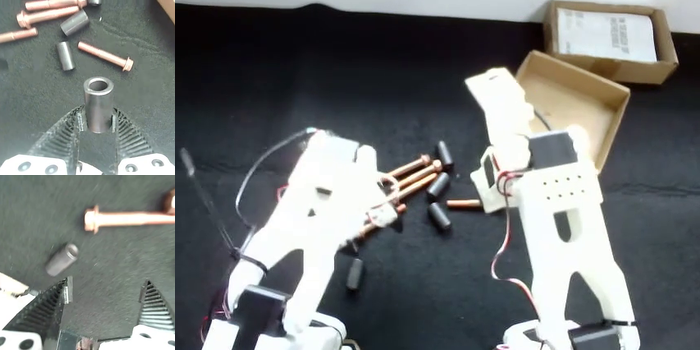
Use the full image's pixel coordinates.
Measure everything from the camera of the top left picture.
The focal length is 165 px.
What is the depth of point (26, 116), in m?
0.249
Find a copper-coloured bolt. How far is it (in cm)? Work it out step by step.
Pixel: (105, 55)
Edge pixels: (78, 48), (131, 65)
Apparent size = √((131 - 78)² + (65 - 48)²) = 56 px
Actual size ≈ 7.7 cm
Distance = focal length · actual size / apparent size = 165 · 7.7 / 56 = 22.7 cm
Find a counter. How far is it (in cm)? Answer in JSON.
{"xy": [162, 109], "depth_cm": 24.9}
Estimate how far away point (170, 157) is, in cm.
26.7
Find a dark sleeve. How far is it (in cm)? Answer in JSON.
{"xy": [98, 95], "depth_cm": 10.3}
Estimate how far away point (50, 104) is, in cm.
24.6
